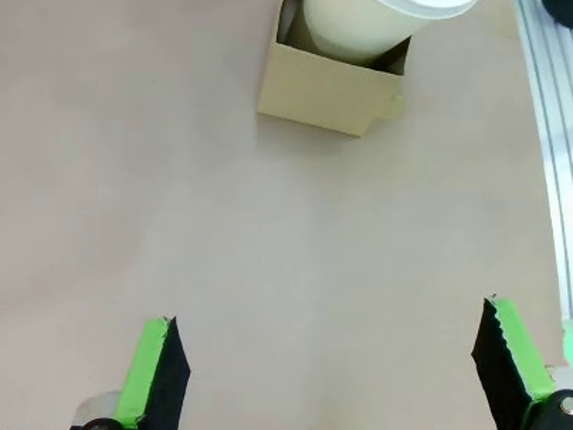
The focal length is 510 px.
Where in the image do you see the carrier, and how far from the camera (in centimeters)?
(331, 80), 31.9 centimeters

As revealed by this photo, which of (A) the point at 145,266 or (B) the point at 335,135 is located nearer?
(A) the point at 145,266

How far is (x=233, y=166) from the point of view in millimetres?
362

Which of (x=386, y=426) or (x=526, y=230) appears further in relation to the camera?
(x=526, y=230)

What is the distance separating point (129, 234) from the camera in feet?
1.106

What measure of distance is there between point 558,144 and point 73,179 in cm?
57.5

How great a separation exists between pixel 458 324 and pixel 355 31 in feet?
0.725

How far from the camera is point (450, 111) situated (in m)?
0.407

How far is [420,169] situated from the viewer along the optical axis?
15.26 inches

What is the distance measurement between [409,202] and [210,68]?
18.1cm

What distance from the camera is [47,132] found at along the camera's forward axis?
34.4cm

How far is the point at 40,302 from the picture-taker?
1.031ft

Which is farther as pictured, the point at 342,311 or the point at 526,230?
the point at 526,230

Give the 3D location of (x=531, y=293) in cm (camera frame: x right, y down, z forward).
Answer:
(19.5, 6.4, 37.8)

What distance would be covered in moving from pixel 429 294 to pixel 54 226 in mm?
269

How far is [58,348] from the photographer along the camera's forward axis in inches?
12.17

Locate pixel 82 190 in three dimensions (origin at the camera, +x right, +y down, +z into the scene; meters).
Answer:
(-0.141, -0.016, 0.339)

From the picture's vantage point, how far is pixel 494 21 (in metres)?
0.447
